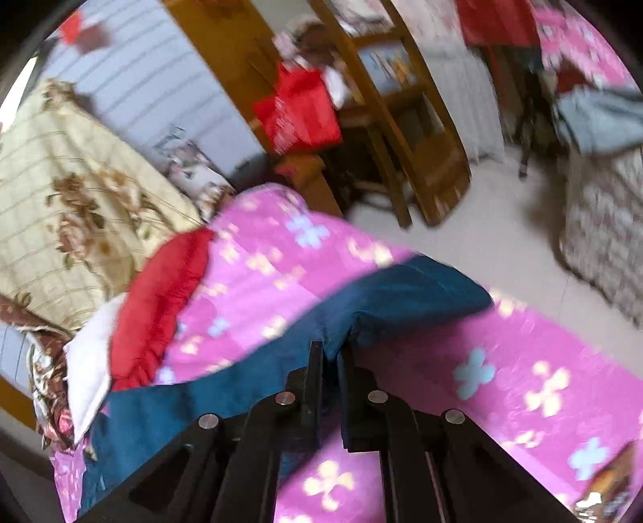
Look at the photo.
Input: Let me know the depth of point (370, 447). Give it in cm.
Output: 6.5
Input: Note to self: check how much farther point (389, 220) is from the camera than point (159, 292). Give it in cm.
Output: 60.7
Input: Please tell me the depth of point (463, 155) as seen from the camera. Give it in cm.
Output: 79.1
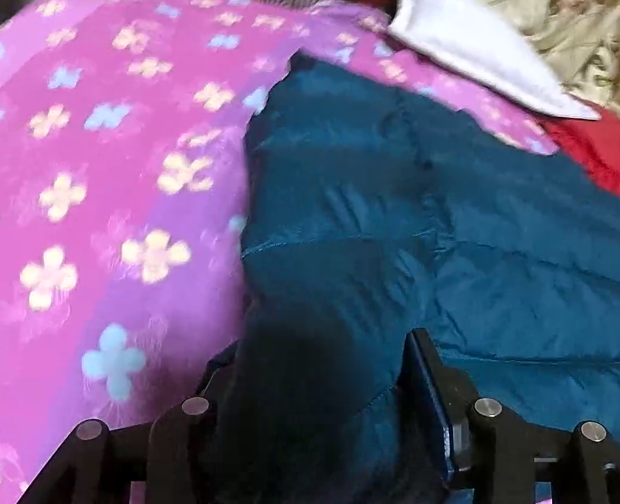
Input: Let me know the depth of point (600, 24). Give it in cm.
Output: 61.2
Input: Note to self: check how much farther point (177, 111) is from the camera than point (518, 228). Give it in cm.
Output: 9.4
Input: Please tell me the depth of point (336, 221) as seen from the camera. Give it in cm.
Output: 16.8
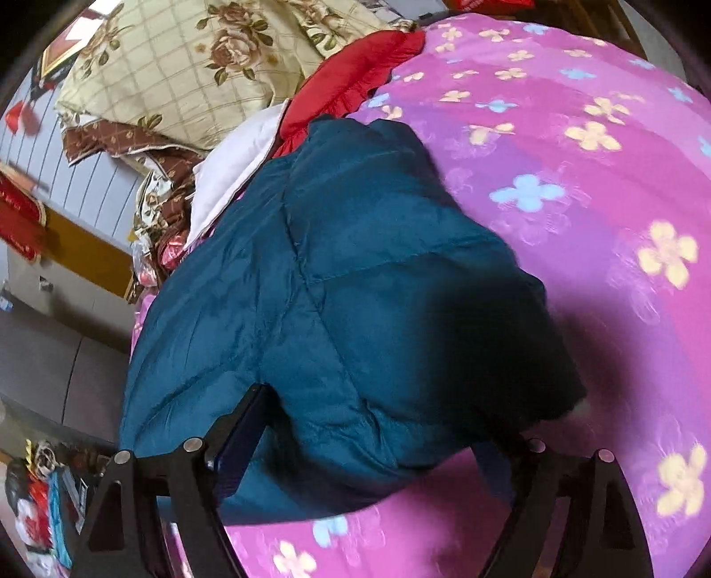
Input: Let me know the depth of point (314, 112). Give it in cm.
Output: 36.5
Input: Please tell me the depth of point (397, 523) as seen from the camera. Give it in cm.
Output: 11.0
